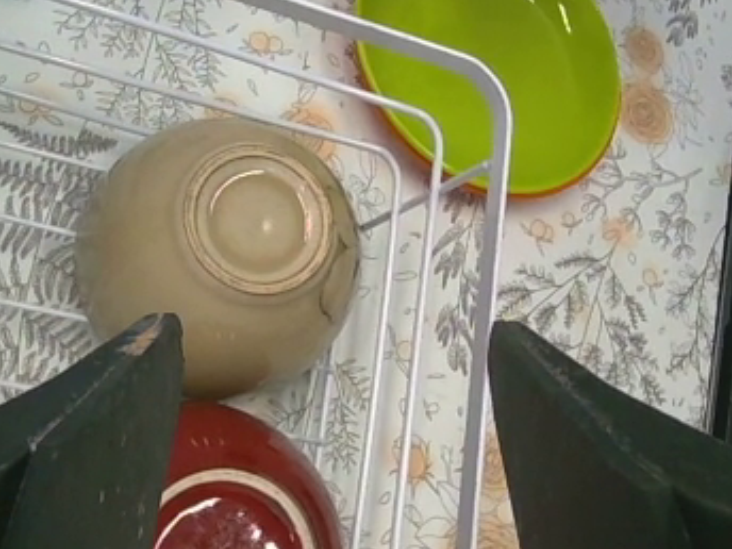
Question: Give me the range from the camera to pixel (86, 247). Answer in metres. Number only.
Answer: 0.30

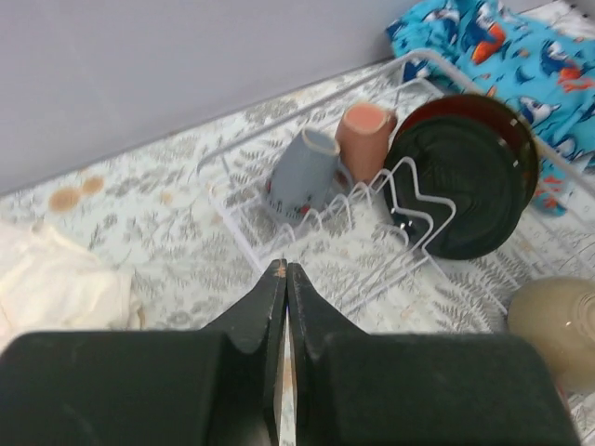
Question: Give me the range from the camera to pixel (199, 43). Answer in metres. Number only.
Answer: 0.44

